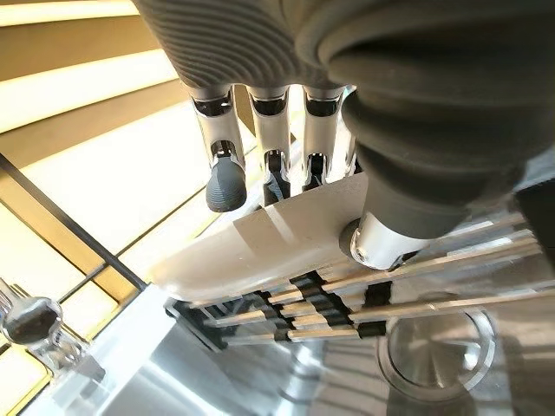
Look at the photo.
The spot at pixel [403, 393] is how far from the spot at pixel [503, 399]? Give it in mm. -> about 99 mm
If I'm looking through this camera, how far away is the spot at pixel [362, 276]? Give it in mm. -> about 159 mm
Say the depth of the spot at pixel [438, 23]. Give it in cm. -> about 4.2 cm
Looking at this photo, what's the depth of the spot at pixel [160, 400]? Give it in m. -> about 0.283 m
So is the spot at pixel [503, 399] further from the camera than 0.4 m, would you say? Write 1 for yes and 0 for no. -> 0
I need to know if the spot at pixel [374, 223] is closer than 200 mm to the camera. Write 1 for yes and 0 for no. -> 1
